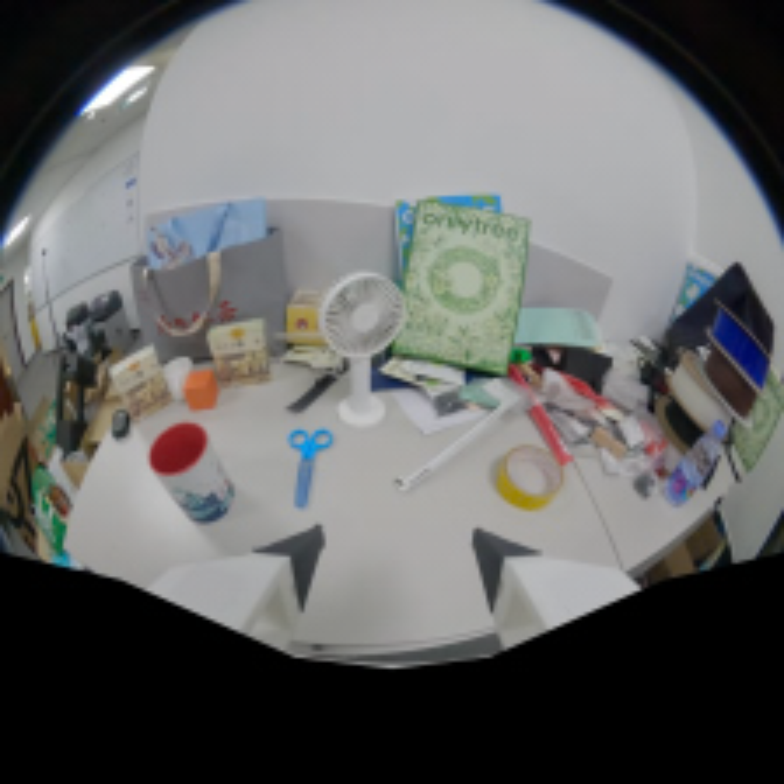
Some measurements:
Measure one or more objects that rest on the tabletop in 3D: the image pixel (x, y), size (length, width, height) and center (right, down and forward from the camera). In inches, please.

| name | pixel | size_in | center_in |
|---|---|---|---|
| red and white mug | [183, 460] | [3.8, 3.1, 3.6] | [-9.0, 3.8, 11.4] |
| white stick | [418, 477] | [9.1, 0.8, 1.3] | [3.9, 2.5, 15.8] |
| yellow tape roll | [530, 477] | [3.9, 3.3, 1.3] | [6.8, 4.2, 13.8] |

